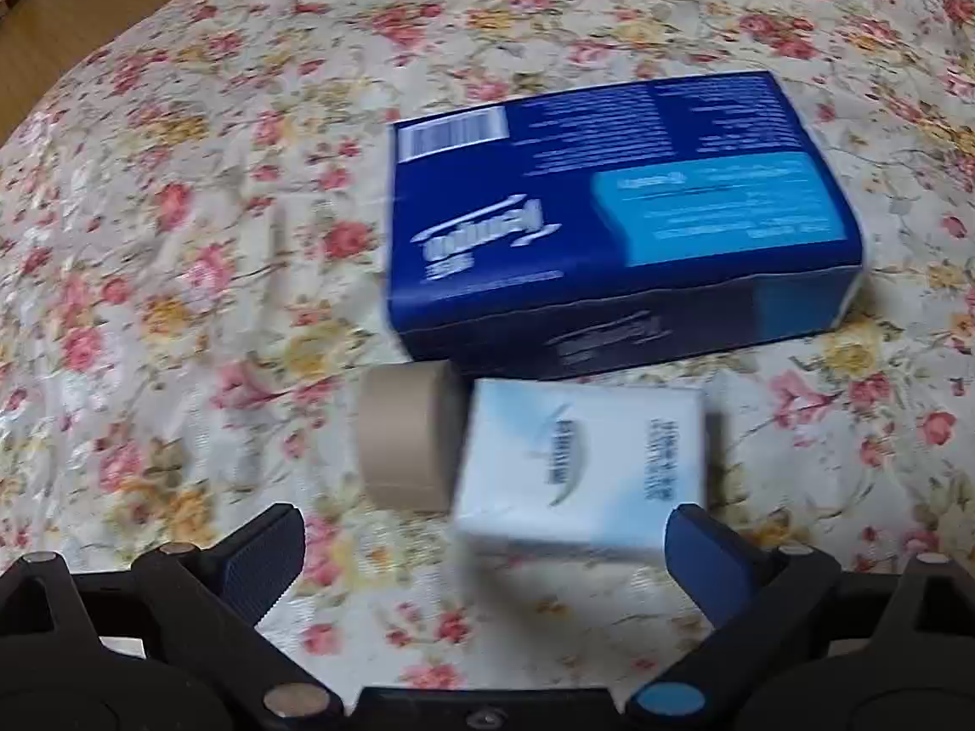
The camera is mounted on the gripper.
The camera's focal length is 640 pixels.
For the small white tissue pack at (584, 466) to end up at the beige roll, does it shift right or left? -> left
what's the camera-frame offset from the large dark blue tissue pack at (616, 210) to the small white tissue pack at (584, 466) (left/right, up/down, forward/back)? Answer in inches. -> 0.5 to the left, 2.9 down and 0.4 back
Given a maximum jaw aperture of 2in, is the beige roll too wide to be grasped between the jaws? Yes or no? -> No.
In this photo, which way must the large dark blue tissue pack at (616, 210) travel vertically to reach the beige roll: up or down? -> down
